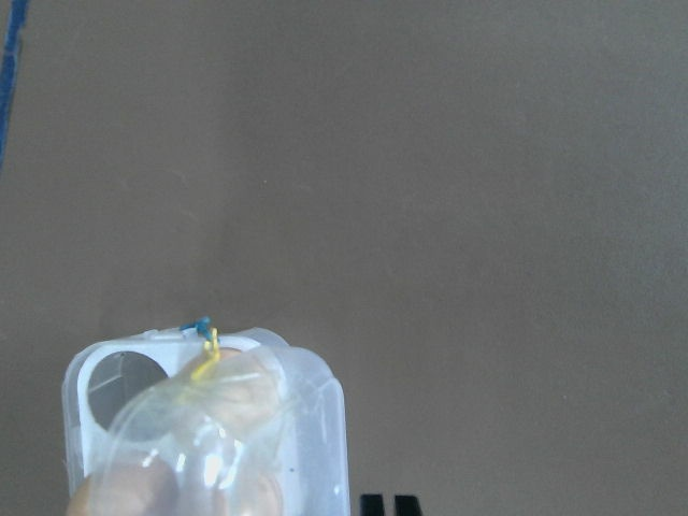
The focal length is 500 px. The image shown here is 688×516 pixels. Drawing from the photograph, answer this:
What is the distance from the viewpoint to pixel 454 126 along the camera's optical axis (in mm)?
233

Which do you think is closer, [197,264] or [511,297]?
[511,297]

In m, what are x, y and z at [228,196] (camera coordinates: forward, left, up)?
(0.249, 0.059, 0.030)

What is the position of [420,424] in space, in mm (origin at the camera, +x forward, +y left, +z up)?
(239, -36, -81)

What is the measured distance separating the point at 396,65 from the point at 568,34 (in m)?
0.078

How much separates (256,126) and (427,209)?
0.094 metres

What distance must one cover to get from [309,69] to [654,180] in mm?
167

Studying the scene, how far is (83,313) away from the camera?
26.2 cm

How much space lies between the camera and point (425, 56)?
23.4 cm

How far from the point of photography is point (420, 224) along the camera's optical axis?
0.776ft

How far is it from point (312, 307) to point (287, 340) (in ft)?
0.067

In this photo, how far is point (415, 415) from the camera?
23.9cm

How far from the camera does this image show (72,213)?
26.2cm

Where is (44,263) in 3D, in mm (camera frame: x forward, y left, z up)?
(265, 161, -4)

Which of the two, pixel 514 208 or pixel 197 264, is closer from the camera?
pixel 514 208

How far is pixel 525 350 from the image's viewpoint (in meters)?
0.232

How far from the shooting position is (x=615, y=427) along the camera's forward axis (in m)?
0.227

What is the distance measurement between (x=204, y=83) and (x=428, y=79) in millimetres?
111

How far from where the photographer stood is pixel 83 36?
259 millimetres

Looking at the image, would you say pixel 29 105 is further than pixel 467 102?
Yes

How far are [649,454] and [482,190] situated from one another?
0.466 feet
